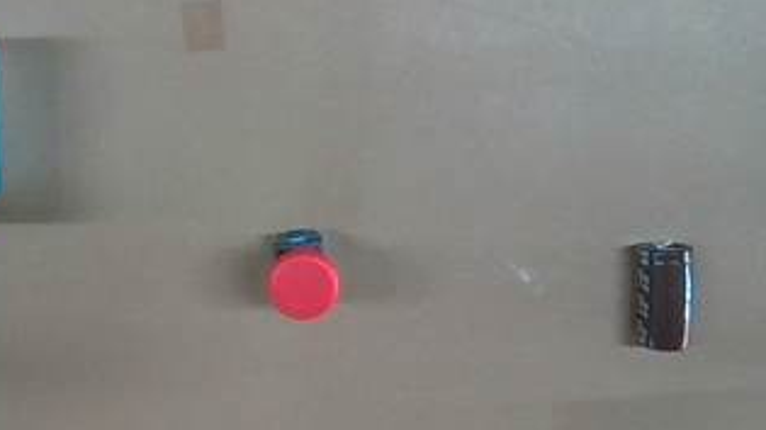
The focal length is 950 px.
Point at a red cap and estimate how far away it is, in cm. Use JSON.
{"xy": [302, 280], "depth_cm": 50.1}
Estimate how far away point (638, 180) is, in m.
0.567
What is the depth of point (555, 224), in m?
0.571
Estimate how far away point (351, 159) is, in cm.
56.7
